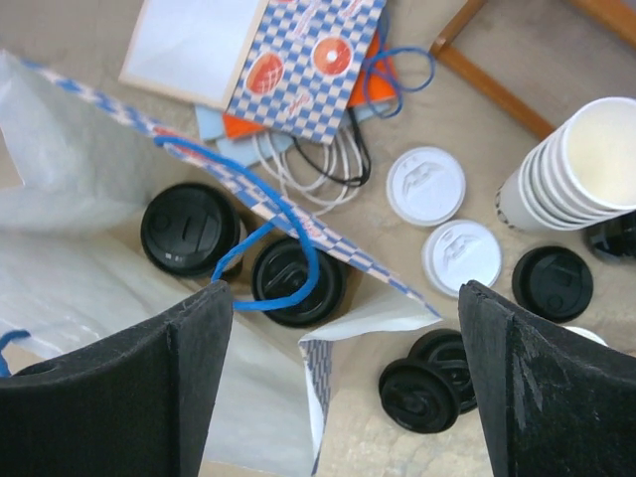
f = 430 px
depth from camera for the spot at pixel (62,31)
0.553 m

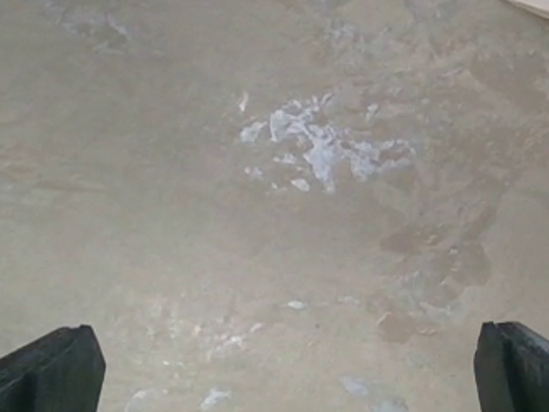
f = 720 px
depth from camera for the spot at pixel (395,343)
0.304 m

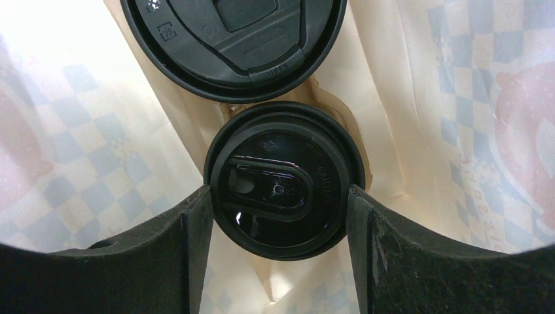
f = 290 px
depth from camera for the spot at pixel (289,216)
0.139 m

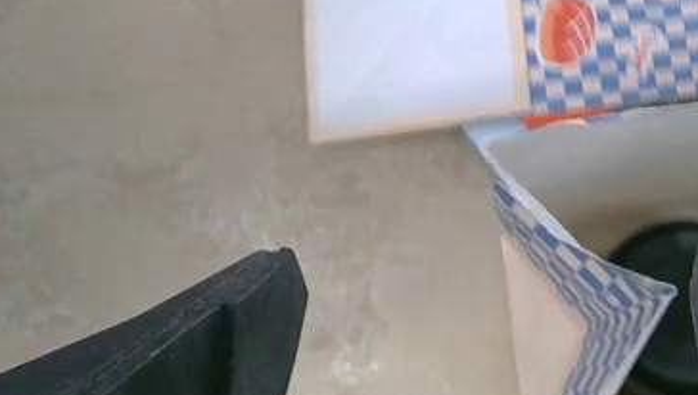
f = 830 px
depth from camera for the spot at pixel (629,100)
0.493 m

